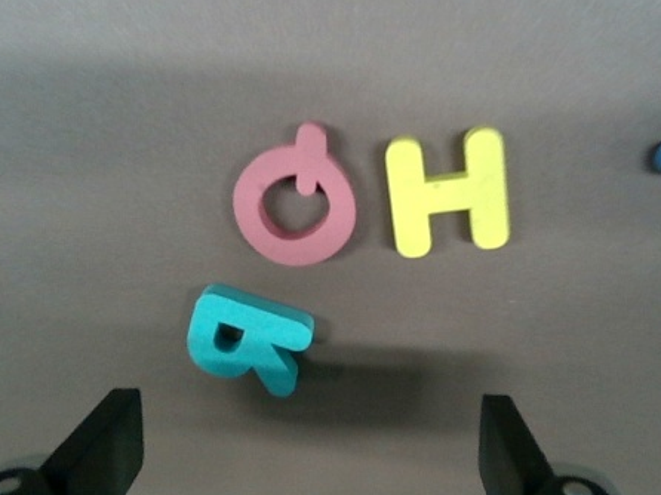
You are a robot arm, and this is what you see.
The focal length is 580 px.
### What's the sideways direction that gets the gripper clear of the yellow letter at (477,190)?
left

### With respect to the pink letter at (303,160), is the yellow letter at (477,190) on the right or the left as seen in the photo?
right

